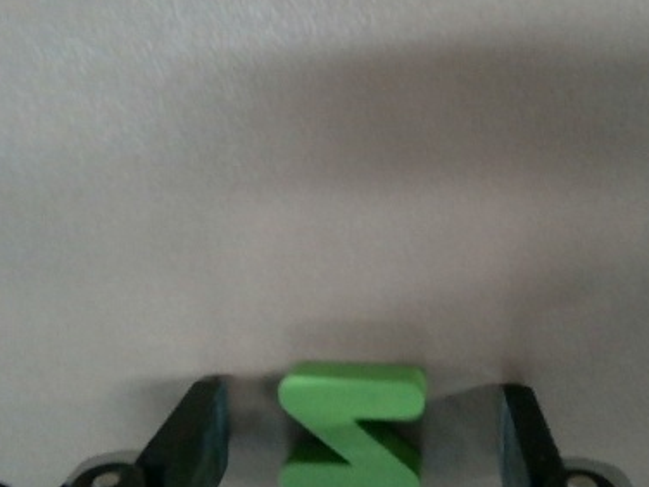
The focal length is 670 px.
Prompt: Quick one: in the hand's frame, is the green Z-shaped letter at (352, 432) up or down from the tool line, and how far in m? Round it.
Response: up by 0.01 meters

